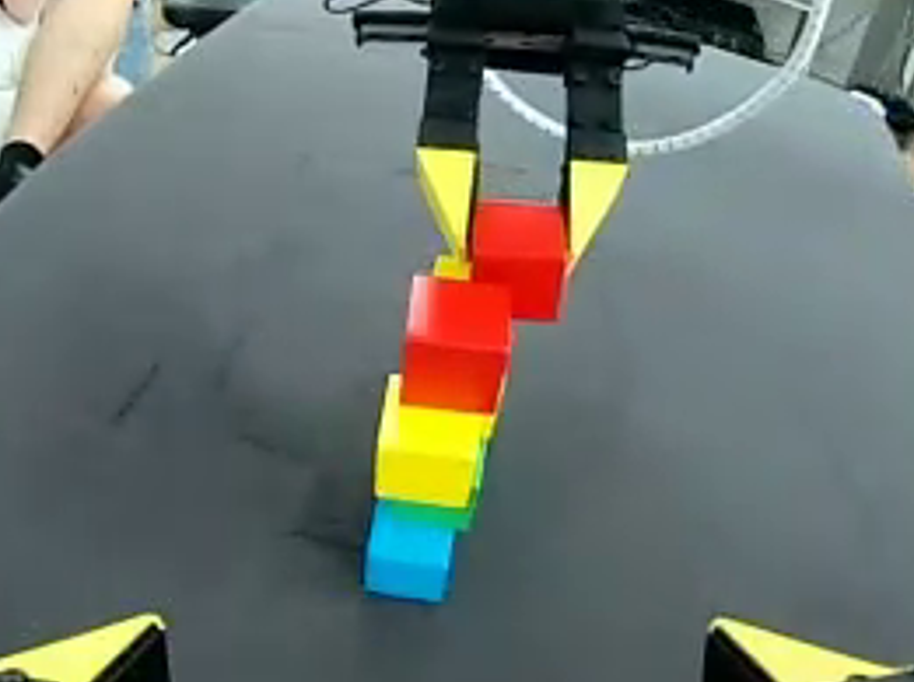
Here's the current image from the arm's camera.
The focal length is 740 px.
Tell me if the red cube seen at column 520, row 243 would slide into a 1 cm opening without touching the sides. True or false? false
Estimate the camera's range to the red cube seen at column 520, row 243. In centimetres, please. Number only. 23.9
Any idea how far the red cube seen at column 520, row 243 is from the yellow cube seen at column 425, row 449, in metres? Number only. 0.075
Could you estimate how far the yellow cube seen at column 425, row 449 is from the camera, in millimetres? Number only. 221
